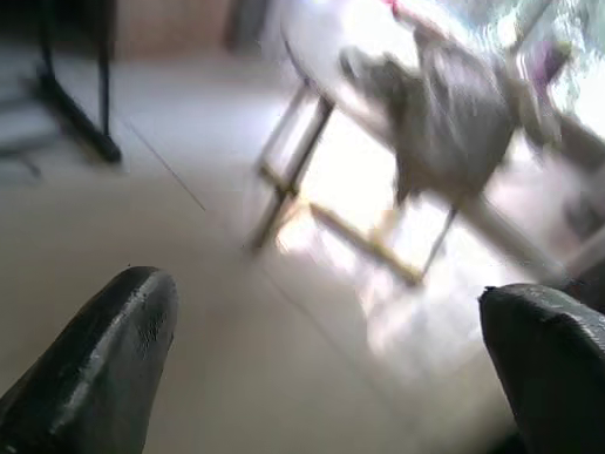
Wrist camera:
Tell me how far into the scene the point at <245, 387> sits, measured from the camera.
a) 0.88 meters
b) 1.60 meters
a) 0.88 meters
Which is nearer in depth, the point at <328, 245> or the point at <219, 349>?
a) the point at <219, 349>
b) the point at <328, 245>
a) the point at <219, 349>
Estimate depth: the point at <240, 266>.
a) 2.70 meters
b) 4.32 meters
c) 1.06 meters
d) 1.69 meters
c) 1.06 meters
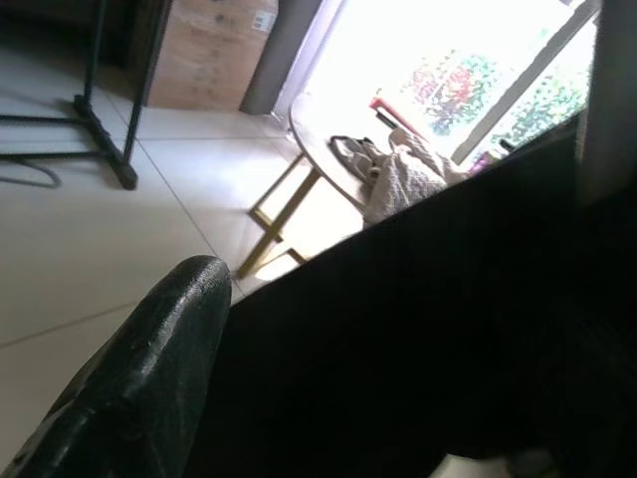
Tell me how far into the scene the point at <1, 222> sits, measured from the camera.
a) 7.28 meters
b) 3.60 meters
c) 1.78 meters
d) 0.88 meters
d) 0.88 meters
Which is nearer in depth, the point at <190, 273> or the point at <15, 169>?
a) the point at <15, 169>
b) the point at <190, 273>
b) the point at <190, 273>
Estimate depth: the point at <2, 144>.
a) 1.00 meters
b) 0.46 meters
a) 1.00 meters
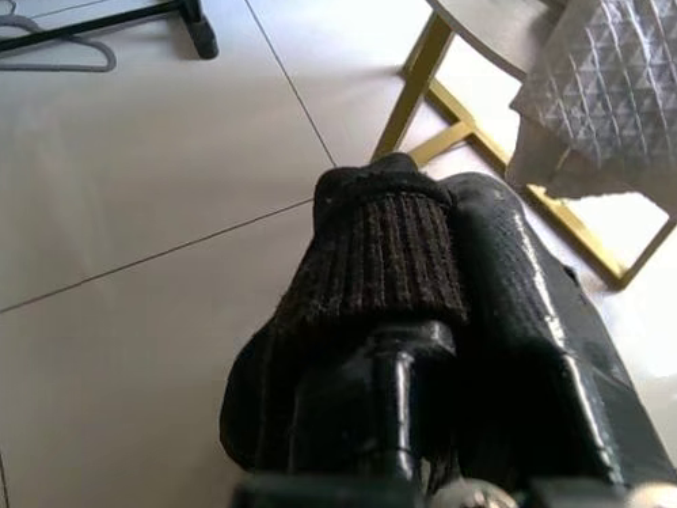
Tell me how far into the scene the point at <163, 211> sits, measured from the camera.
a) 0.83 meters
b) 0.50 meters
a) 0.83 meters
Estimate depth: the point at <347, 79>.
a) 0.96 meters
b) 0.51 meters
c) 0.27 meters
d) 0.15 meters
a) 0.96 meters
